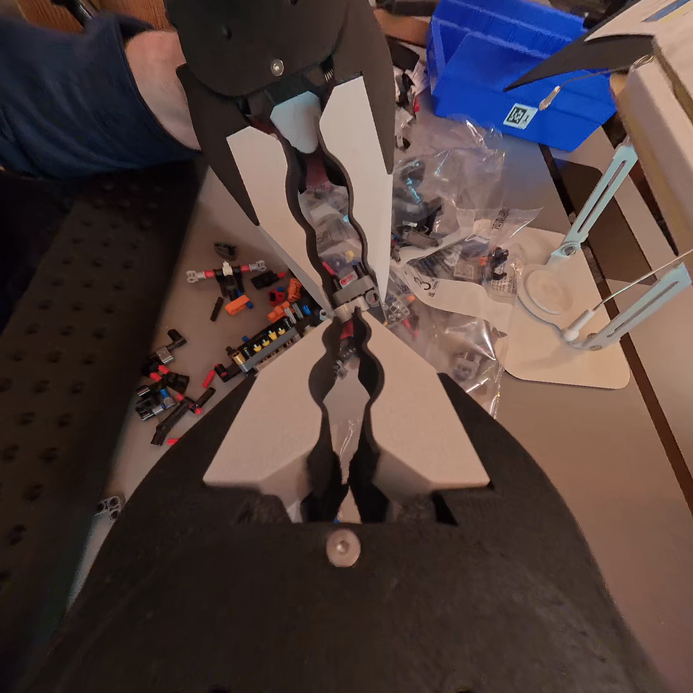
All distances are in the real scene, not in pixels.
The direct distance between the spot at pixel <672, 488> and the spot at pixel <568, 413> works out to 0.116 m.
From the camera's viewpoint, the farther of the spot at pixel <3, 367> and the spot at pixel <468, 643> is the spot at pixel <3, 367>.
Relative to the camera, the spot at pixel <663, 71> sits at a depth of 0.221 m.
